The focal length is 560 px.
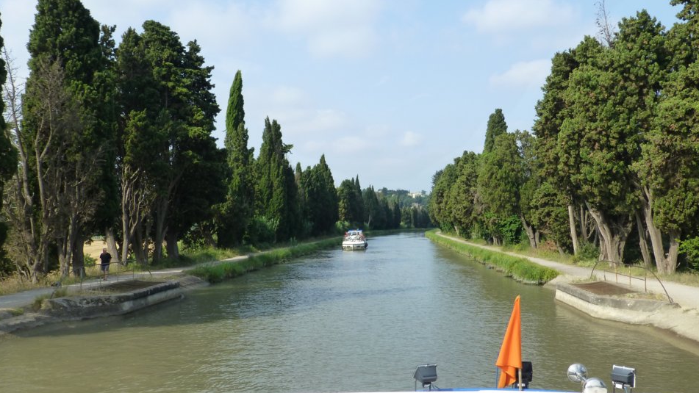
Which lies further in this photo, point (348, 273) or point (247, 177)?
point (247, 177)

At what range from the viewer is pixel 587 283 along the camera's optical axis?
75.2 feet

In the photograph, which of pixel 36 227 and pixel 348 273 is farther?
pixel 348 273

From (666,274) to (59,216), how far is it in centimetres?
2567

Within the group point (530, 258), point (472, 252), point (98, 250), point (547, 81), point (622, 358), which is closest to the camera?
point (622, 358)

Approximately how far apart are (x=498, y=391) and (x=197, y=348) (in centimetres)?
1224

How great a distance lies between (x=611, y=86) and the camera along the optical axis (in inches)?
991

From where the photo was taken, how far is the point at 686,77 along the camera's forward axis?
19065 millimetres

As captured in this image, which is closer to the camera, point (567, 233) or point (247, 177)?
point (567, 233)

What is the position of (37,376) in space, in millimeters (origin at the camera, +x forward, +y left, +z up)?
(12365, 6800, -3921)

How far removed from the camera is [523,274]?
100 ft

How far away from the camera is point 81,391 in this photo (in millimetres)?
11378

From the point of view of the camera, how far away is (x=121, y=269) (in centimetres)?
2990

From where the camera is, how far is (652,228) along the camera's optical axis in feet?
80.2

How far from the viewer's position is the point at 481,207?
183 feet

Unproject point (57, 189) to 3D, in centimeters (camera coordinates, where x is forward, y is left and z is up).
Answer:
(2372, 1217, 31)

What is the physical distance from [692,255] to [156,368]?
2097 centimetres

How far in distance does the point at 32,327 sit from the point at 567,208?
31.3 meters

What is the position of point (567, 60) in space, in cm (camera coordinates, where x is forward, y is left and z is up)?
(3210, -1241, 776)

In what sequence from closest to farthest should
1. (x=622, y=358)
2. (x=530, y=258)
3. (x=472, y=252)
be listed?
(x=622, y=358) < (x=530, y=258) < (x=472, y=252)

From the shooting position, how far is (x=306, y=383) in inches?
464

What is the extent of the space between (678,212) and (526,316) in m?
7.67

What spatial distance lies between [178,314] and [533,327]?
12575 mm
